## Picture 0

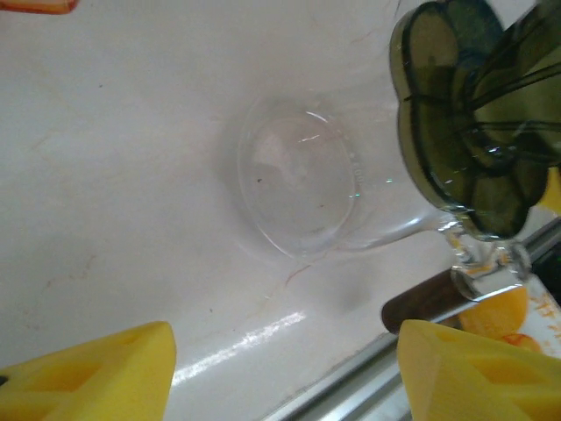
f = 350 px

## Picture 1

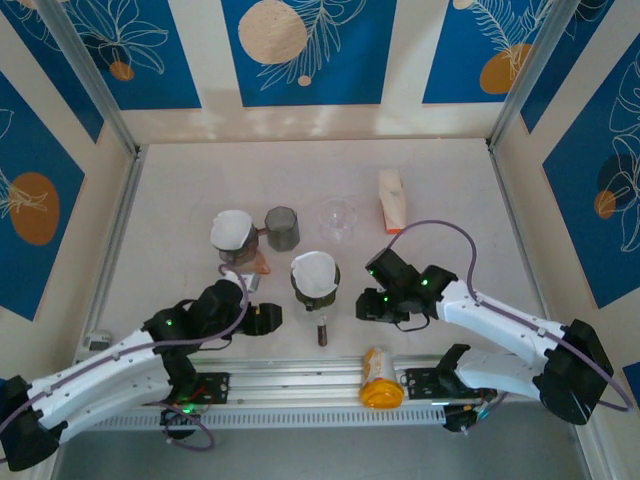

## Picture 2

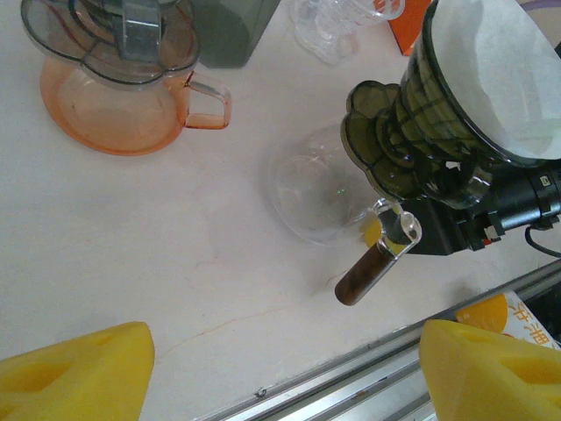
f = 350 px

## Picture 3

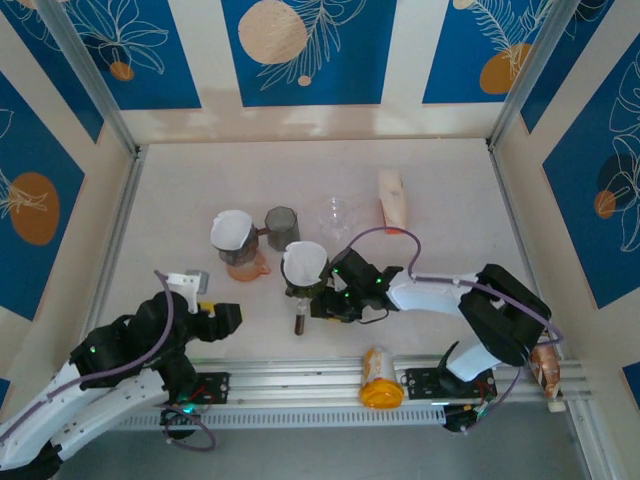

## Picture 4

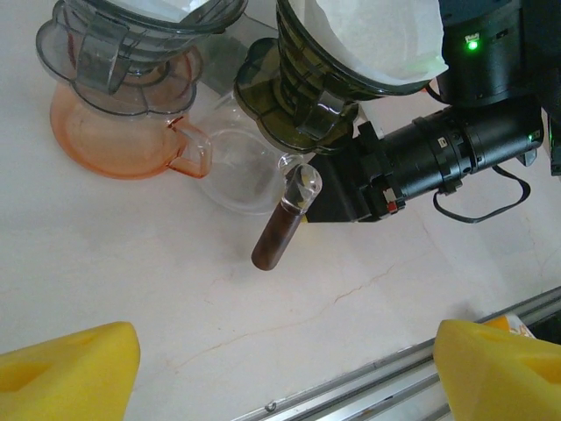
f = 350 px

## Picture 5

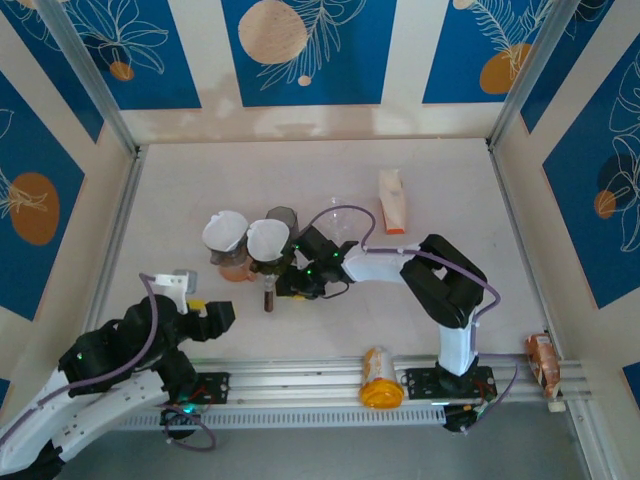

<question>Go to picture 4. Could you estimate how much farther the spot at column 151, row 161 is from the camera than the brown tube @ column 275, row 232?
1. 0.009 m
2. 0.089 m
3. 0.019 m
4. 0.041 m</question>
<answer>4</answer>
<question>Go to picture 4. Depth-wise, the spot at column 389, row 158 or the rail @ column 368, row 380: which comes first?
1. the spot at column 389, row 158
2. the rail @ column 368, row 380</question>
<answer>1</answer>
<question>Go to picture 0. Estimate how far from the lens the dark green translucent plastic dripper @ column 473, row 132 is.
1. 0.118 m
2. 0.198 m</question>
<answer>1</answer>
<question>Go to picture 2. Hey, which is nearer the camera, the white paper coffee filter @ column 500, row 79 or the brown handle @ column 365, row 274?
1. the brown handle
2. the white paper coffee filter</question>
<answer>2</answer>
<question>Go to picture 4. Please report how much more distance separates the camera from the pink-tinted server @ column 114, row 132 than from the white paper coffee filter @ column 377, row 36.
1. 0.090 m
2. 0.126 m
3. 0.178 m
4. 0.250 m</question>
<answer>2</answer>
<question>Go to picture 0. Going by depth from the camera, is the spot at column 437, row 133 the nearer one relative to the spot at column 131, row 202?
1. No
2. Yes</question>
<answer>2</answer>
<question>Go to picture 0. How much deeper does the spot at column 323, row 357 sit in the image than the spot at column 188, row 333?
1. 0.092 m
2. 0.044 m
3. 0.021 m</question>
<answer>2</answer>
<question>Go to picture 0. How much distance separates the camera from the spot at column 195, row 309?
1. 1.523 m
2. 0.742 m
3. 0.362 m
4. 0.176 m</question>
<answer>4</answer>
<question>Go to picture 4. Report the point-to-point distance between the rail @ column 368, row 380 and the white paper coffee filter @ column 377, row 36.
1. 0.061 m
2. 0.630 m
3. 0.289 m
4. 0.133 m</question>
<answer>3</answer>
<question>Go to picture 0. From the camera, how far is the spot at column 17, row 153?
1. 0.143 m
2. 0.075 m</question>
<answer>1</answer>
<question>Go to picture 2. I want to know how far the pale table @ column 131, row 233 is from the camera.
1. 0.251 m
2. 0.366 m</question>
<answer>1</answer>
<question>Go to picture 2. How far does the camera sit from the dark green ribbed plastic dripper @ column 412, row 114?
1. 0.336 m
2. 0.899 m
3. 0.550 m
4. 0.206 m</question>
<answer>4</answer>
